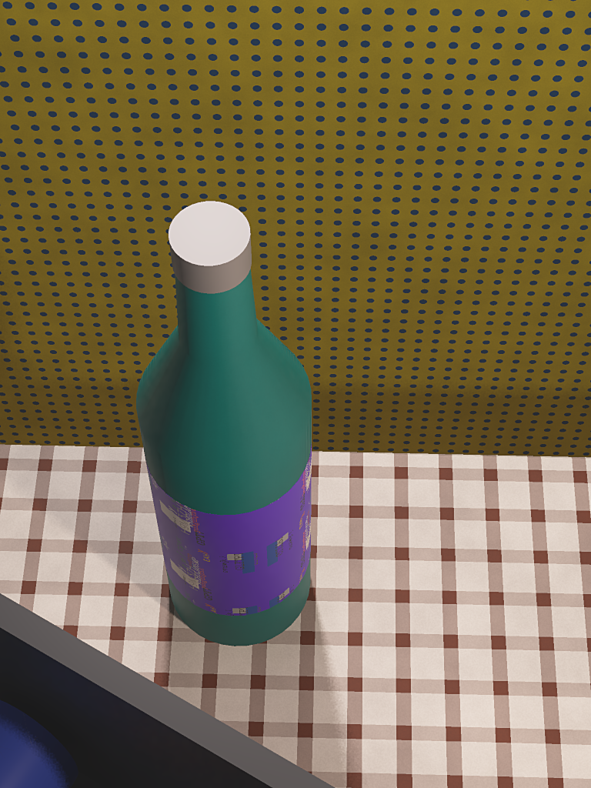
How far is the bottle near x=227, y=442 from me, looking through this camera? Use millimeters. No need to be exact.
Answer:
608
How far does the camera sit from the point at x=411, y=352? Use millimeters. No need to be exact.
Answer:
1268
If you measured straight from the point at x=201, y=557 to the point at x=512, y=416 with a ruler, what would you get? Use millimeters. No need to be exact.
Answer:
708
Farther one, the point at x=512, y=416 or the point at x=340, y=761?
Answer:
point at x=512, y=416
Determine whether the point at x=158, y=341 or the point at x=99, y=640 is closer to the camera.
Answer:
point at x=99, y=640
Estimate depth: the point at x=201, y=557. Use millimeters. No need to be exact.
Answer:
690
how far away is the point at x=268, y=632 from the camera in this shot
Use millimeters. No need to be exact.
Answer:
769
